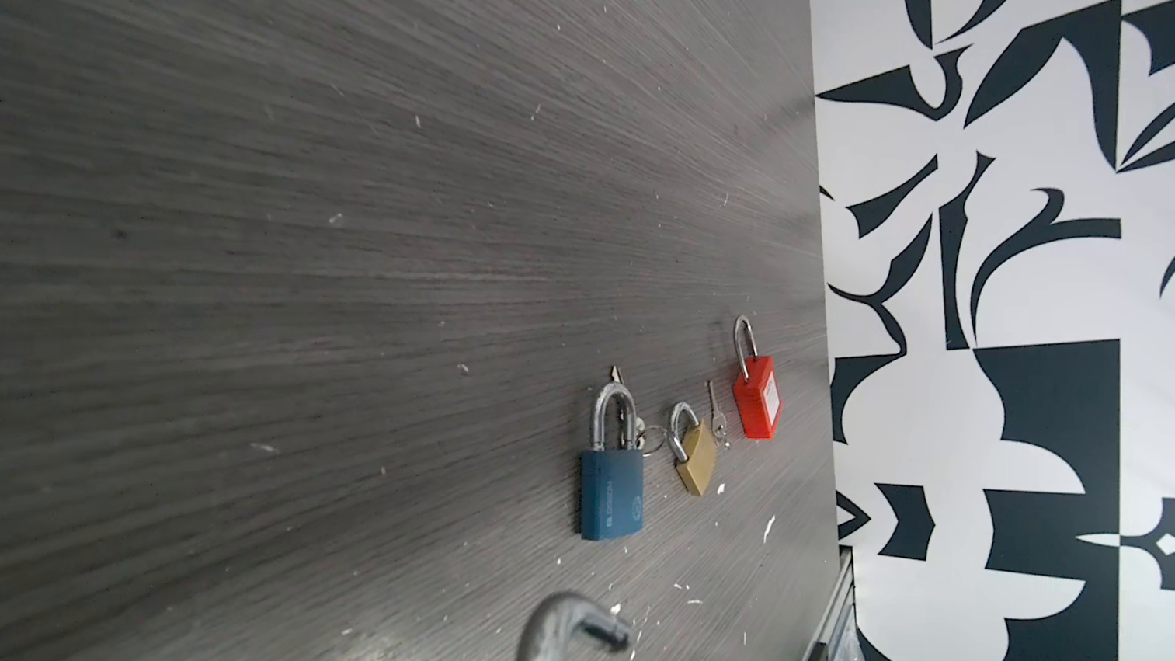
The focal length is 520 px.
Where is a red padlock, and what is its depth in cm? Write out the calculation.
Position in the image: (756, 402)
Edge pixels: (740, 316), (766, 439)
Apparent span = √((766 - 740)² + (439 - 316)²) = 126 px
Actual span ≈ 8.9 cm
Depth = focal length × actual span / apparent span = 520 × 8.9 / 126 = 36.7 cm
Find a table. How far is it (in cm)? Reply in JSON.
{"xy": [184, 282], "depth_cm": 10.9}
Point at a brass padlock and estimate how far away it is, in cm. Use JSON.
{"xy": [697, 462], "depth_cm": 30.2}
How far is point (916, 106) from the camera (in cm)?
63.6
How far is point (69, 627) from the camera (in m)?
0.093
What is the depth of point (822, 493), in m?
0.622
